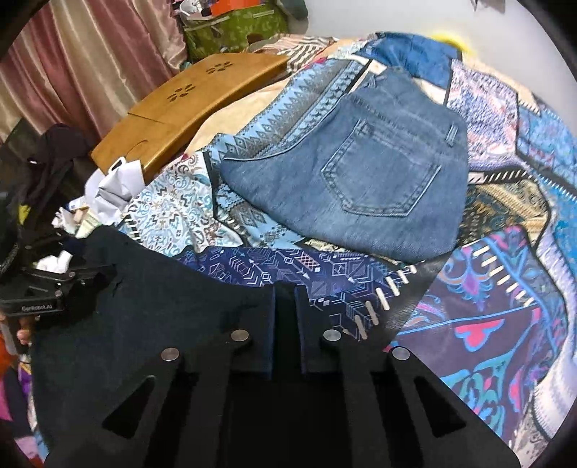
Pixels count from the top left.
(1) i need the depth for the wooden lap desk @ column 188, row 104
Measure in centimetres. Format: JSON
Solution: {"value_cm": 38.0}
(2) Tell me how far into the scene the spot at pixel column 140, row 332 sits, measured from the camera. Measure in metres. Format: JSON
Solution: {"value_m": 0.125}
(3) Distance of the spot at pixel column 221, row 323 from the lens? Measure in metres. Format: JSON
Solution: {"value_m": 0.113}
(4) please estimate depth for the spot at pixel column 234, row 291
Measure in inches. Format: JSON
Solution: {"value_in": 5.0}
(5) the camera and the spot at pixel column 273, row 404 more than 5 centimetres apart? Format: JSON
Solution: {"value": true}
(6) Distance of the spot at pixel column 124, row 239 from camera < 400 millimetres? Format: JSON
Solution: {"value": true}
